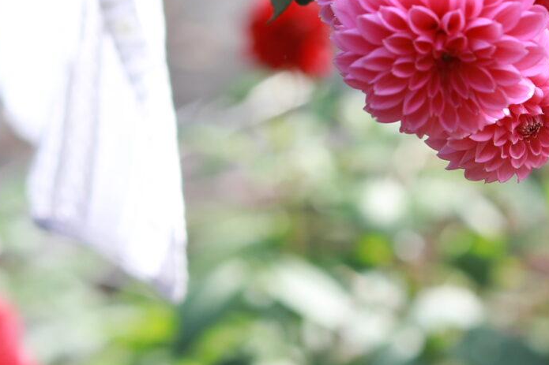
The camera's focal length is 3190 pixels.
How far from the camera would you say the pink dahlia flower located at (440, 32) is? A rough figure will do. 127 cm
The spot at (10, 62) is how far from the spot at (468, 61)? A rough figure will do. 69 cm
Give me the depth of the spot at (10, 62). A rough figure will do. 192 cm
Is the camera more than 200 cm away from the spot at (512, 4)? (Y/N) N
